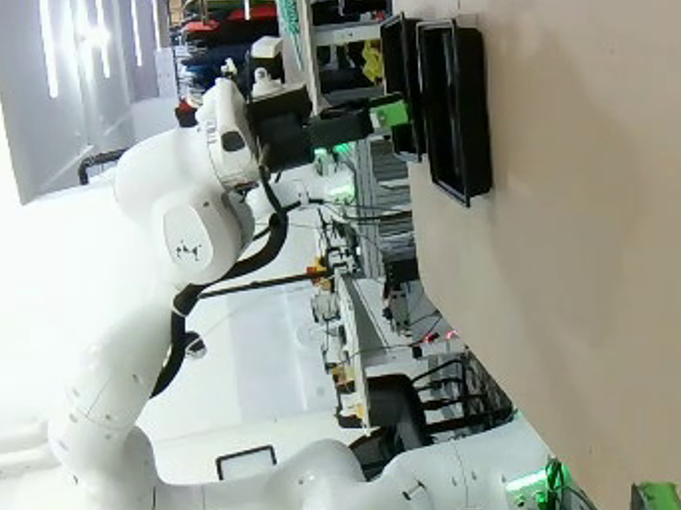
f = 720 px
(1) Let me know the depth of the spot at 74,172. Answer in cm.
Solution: 491.6 cm
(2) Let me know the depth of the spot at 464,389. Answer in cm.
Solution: 372.4 cm
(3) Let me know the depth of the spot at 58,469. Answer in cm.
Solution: 445.3 cm
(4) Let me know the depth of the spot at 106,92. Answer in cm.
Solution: 650.3 cm
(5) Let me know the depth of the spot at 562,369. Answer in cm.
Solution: 60.5 cm
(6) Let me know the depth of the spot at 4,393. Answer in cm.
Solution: 430.0 cm
